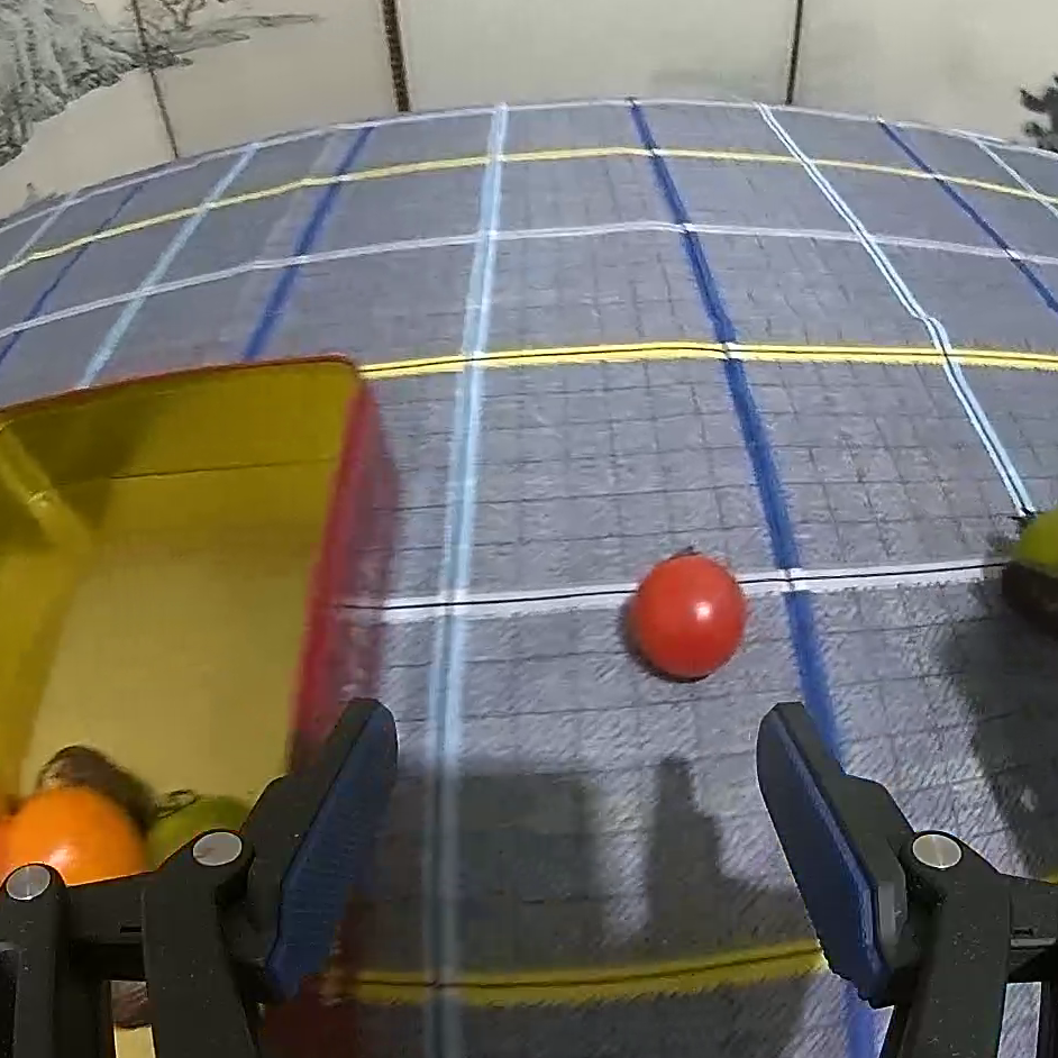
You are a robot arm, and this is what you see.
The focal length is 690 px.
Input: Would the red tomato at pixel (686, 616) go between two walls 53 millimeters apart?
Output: yep
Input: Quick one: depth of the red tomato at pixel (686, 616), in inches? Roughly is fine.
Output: approx. 7 inches
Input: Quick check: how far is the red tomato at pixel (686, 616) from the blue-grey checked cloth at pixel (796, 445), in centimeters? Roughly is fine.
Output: approx. 10 centimeters
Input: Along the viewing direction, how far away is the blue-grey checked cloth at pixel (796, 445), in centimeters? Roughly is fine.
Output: approx. 24 centimeters
